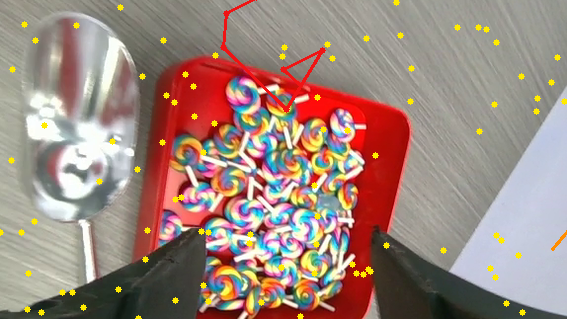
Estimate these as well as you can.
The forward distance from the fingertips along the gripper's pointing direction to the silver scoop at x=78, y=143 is 0.075 meters.
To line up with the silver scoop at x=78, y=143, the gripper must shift left.
